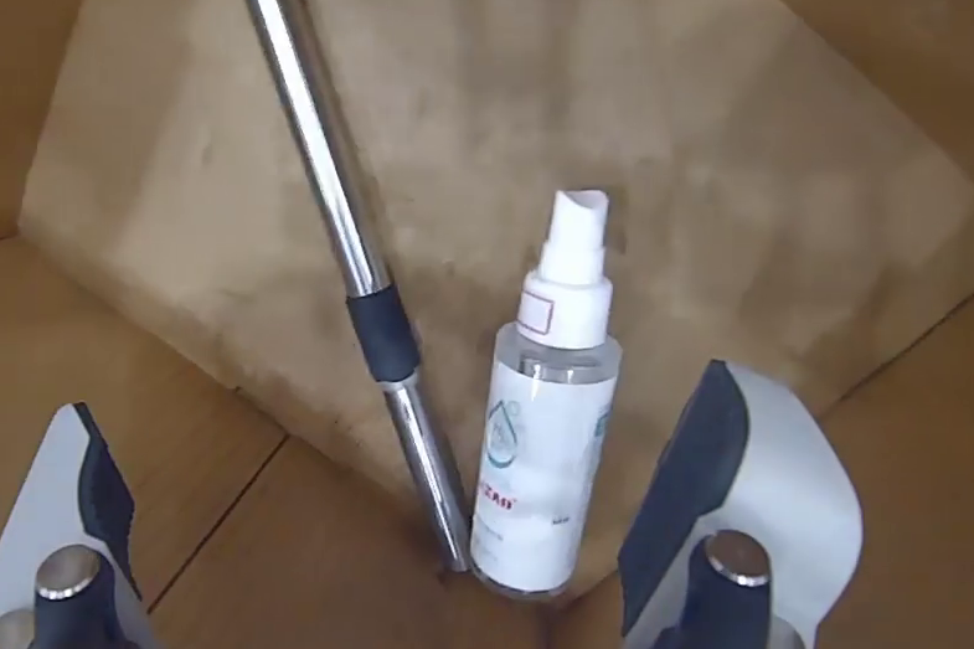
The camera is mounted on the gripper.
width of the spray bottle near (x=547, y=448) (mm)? 39 millimeters.
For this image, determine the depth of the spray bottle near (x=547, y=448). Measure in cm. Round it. 20 centimeters.
